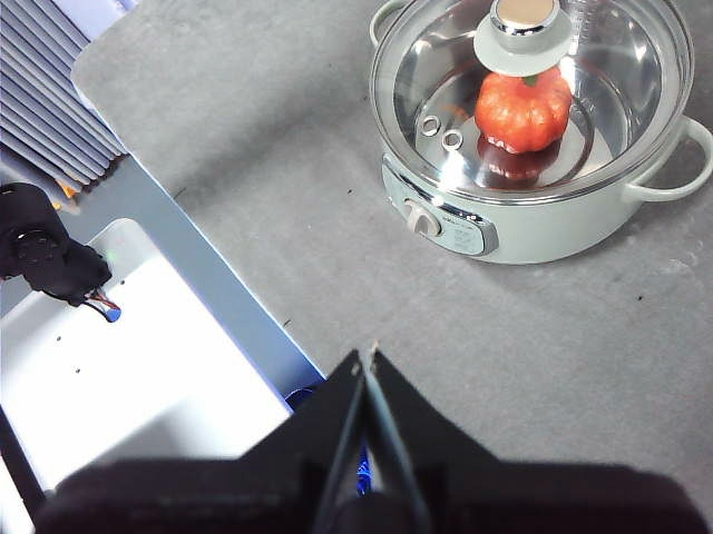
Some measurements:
[request] Report the depth value at the surface at <31, 132>. Measure in centimetres. Reply in plain English.
[reply] Seen from the camera, the surface at <31, 132> lies at a depth of 139.9 centimeters.
[request] Using depth, how far is the surface at <96, 169> from the surface at <45, 58>? Measure in centimetres. Reply in plain English.
[reply] The 3D distance between the surface at <96, 169> and the surface at <45, 58> comes to 40.0 centimeters.
[request] Compute the depth of the grey table at <279, 213> in camera coordinates. Measure in centimetres. Reply in plain English.
[reply] The camera sees the grey table at <279, 213> at a depth of 55.7 centimeters.
[request] ok so the large round sage-green electric pot at <535, 229> and the surface at <45, 58>, which one is further away from the camera in this shot
Reply in plain English.
[reply] Between the surface at <45, 58> and the large round sage-green electric pot at <535, 229>, the one that lies farther from the camera is the surface at <45, 58>.
[request] distance from the surface at <499, 134> to the large round sage-green electric pot at <535, 229>? Measure in centimetres. Reply in plain English.
[reply] The large round sage-green electric pot at <535, 229> lies at a distance from the surface at <499, 134> of about 10.1 centimeters.
[request] distance camera the surface at <499, 134>
Measure in centimetres. Reply in plain English.
[reply] The depth of the surface at <499, 134> is 43.4 centimeters.
